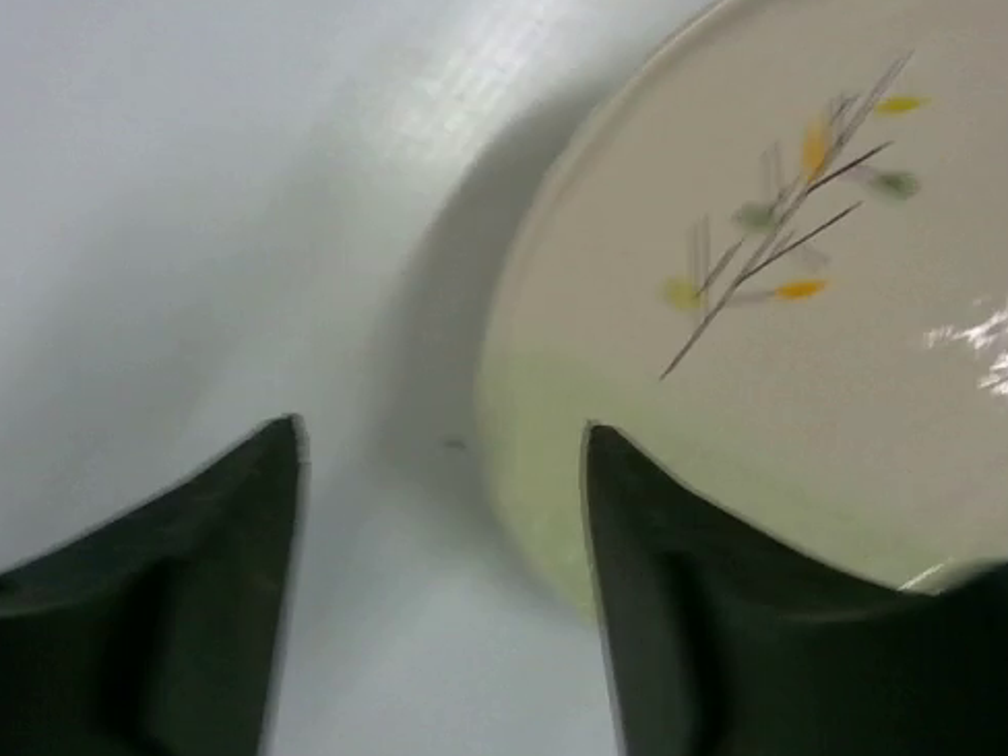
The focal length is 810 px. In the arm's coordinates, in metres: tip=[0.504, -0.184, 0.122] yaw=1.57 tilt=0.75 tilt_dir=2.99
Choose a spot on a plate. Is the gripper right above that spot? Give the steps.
Plate: at (810, 267)
Where the gripper would land: (415, 357)
Gap right in the image ≈ 0.100 m
Gap up in the image ≈ 0.028 m
Image right, in the arm's axes = (cos(yaw), sin(yaw)) = (cos(1.57), sin(1.57)) = (0.001, 1.000)
Image up, in the arm's axes = (-sin(yaw), cos(yaw)) = (-1.000, 0.001)
Move = gap right * image right + gap up * image up = 0.100 * (0.001, 1.000) + 0.028 * (-1.000, 0.001) = (-0.028, 0.100) m
Goal = tip + move = (0.504, -0.184) + (-0.028, 0.100) = (0.476, -0.084) m
Length of the move = sqrt((-0.028)^2 + 0.100^2) = 0.104 m
Lined up (within 0.02 m)? 0.104 >= 0.02, so no
